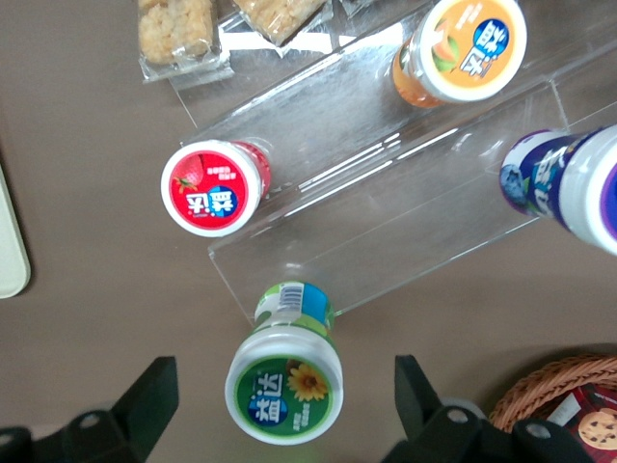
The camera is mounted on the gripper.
Query: A pointer held at the orange-lidded bottle located at (468, 48) should indicate the green gum. Which way in the image does it aim horizontally, right or left?
Result: left
Query: In an unaltered print of this photo, which half, right or left, should you tell a friend to check for the red-lidded bottle located at (210, 186)?
Result: left
Query: For a vector drawn from the blue-lidded bottle located at (570, 188) to the orange-lidded bottle located at (468, 48) in image coordinates, does its horizontal component point right or left?
Result: left
Query: Suppose the robot picks up the red-lidded bottle located at (210, 186), then the blue-lidded bottle located at (570, 188). Which way does its hand move between the picks, right or left?
Result: right
